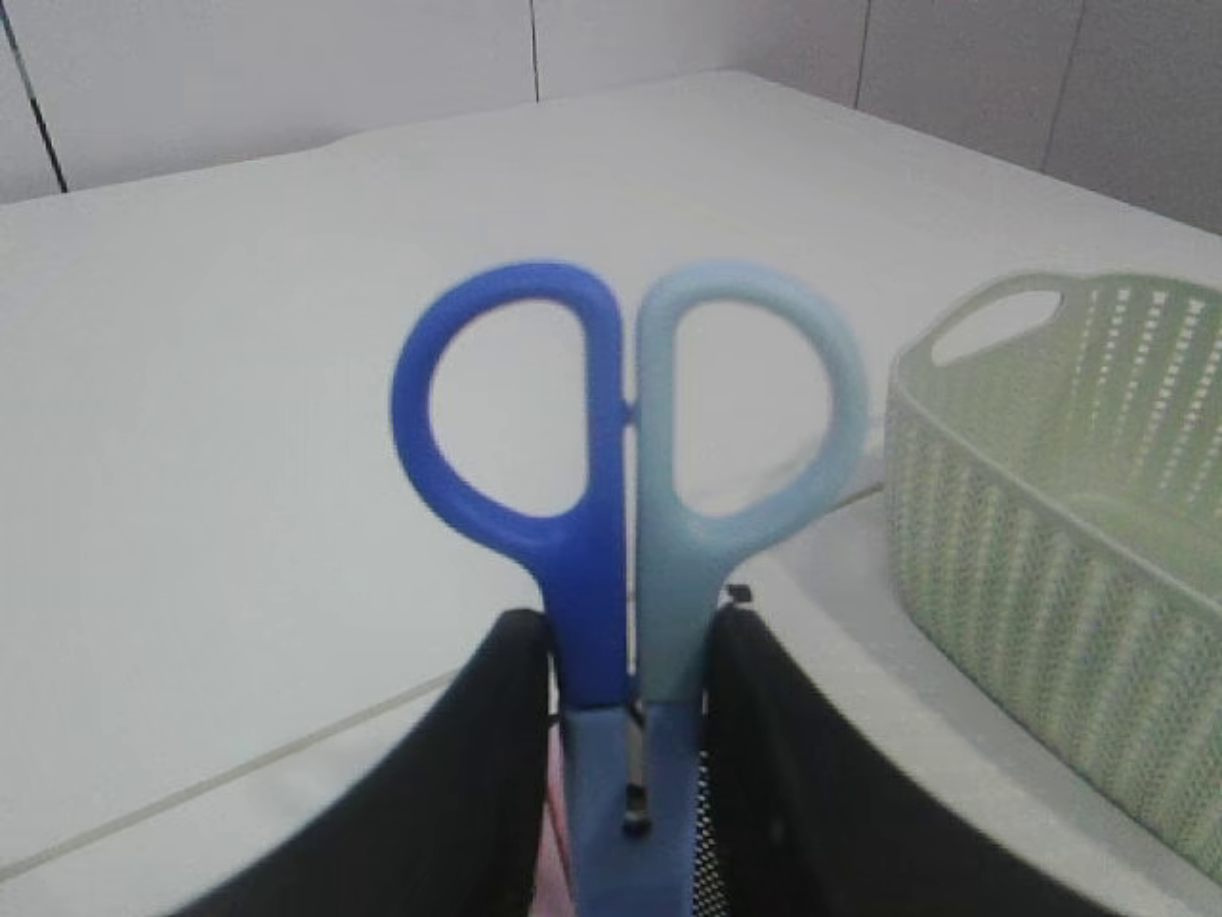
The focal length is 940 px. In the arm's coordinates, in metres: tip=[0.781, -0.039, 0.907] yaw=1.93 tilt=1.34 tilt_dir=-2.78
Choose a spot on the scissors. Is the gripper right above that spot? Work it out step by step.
Scissors: at (575, 553)
Where the gripper would land: (630, 675)
Offset right in the picture ~ -0.006 m
Offset up in the picture ~ 0.000 m
Picture right, in the arm's axes = (cos(yaw), sin(yaw)) = (cos(1.93), sin(1.93)) = (-0.352, 0.936)
Picture up, in the arm's axes = (-sin(yaw), cos(yaw)) = (-0.936, -0.352)
Move = offset right * picture right + offset up * picture up = -0.006 * (-0.352, 0.936) + 0.000 * (-0.936, -0.352) = (0.002, -0.006) m
Goal = tip + move = (0.781, -0.039) + (0.002, -0.006) = (0.783, -0.045) m
Distance to move = sqrt(0.002**2 + (-0.006)**2) = 0.006 m
Lined up (within 0.02 m)? 0.006 < 0.02, so yes
